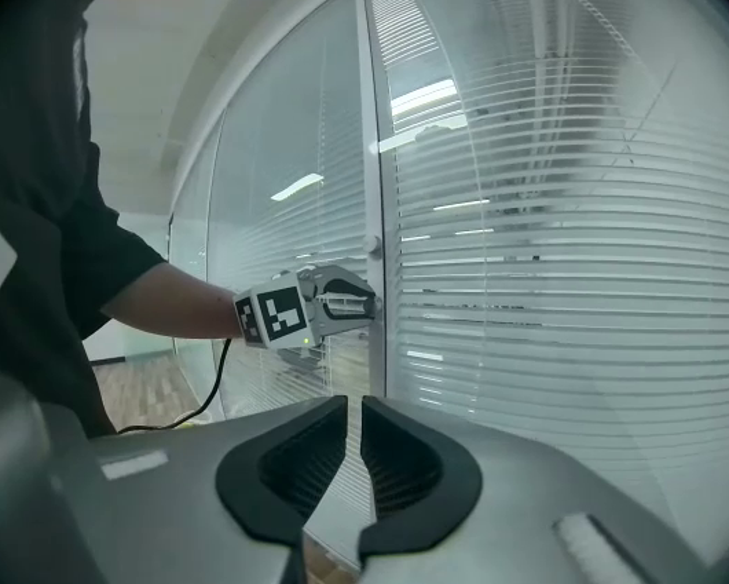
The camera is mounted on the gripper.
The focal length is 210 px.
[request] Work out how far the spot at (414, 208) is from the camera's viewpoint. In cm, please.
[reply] 33.1 centimeters
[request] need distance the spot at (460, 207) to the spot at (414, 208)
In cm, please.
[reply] 7.4 centimeters
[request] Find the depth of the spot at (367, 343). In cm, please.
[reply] 37.4 centimeters
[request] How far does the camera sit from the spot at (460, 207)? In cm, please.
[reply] 29.4 centimeters
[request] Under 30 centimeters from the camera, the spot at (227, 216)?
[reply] Nope
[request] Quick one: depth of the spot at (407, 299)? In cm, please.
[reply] 34.9 centimeters
